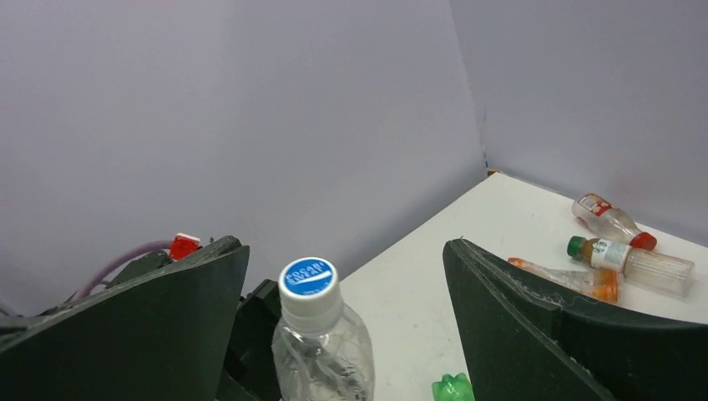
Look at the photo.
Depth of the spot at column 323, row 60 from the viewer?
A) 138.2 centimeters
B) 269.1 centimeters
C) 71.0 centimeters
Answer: C) 71.0 centimeters
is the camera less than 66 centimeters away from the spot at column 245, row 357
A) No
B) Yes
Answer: B) Yes
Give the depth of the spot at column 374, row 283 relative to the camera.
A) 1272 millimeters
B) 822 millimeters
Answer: B) 822 millimeters
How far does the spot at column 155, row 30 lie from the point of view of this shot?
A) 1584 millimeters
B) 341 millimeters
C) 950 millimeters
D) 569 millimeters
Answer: D) 569 millimeters
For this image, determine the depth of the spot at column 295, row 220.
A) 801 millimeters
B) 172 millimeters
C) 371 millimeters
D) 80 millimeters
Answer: A) 801 millimeters
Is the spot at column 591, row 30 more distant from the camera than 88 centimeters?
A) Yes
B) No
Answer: B) No
